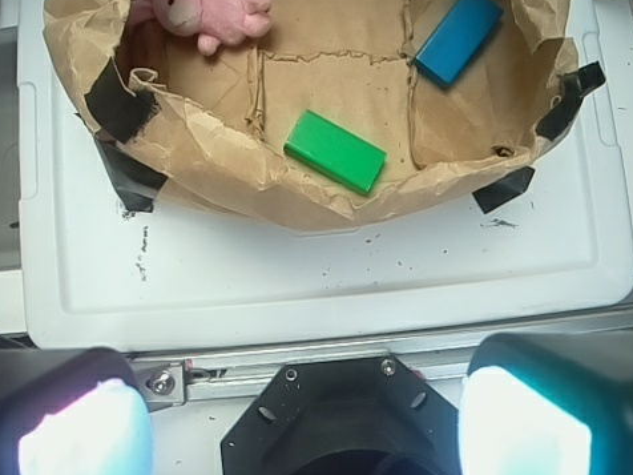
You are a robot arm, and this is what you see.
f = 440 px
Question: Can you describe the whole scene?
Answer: A brown paper bag with its edge held by black tape sits open on a white plastic lid or tray, and it holds a green block, a blue block and a pink plush toy. Below it are a metal rail and a black plate with screws. Two brightly glowing gripper fingertips come in from the lower left and lower right.

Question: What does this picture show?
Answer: It shows an open brown paper bag taped to a white plastic surface, with a green block, a blue block and a pink soft toy inside.

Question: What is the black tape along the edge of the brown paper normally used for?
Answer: Tape is normally used to stick things together or hold them in place.

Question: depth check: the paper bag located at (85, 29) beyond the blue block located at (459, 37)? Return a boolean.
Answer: False

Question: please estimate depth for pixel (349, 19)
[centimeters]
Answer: 29.9

